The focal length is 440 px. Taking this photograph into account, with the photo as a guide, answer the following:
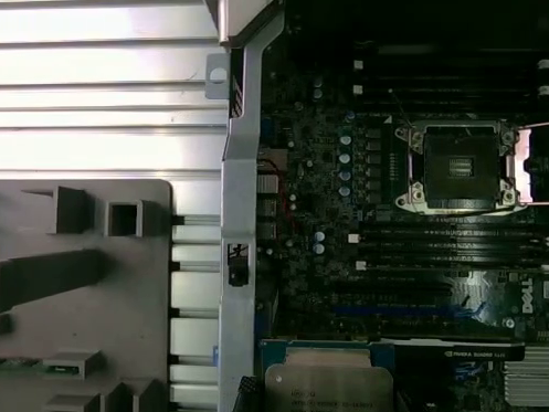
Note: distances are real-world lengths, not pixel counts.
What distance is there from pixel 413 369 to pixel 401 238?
101 mm

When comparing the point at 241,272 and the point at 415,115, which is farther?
the point at 415,115

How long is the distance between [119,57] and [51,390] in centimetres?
29.7

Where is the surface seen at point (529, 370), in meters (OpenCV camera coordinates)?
(0.192, 0.124, 0.333)

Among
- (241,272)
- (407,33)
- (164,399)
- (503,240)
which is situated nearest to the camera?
(241,272)

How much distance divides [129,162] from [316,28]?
197mm

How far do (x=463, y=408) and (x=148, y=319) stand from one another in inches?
10.23

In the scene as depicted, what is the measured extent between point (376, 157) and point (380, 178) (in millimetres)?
17

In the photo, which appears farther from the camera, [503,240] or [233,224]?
[503,240]

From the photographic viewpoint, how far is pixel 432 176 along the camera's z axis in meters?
0.346

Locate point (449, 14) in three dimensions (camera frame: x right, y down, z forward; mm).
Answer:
(113, -124, 280)

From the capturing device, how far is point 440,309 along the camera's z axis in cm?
34.1

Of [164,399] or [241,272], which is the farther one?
[164,399]

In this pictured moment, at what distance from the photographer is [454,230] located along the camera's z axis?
1.130ft

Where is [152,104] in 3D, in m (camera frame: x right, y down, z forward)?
(-0.108, -0.090, 0.384)

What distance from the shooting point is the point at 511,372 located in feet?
1.094

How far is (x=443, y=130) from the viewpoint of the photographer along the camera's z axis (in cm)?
34.7

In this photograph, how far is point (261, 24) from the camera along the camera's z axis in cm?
22.2

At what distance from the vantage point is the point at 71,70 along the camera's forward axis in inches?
15.33

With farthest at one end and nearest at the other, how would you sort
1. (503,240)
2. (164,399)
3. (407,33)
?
(164,399) → (503,240) → (407,33)

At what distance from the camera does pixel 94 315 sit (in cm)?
37.2

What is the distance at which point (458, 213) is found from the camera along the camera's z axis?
34.4 cm

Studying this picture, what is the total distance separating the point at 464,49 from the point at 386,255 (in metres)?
0.175
